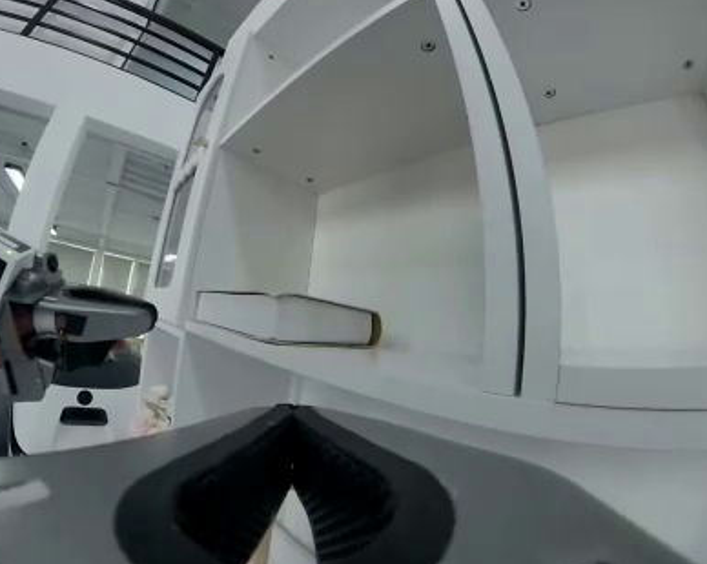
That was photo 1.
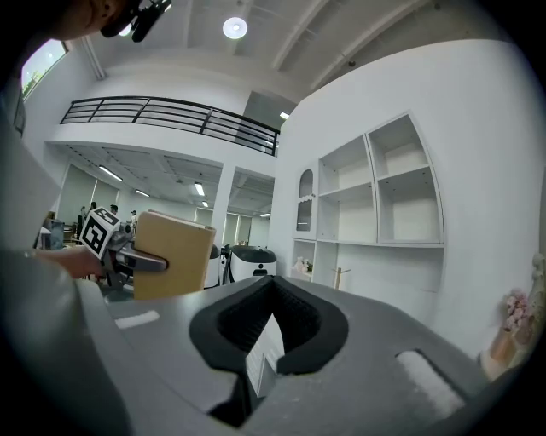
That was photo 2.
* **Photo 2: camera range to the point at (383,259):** 0.62 m.
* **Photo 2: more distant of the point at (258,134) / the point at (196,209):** The point at (196,209).
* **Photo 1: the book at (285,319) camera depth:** 0.23 m.
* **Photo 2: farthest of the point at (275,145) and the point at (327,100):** The point at (275,145).
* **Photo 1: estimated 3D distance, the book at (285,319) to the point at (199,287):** 0.22 m.
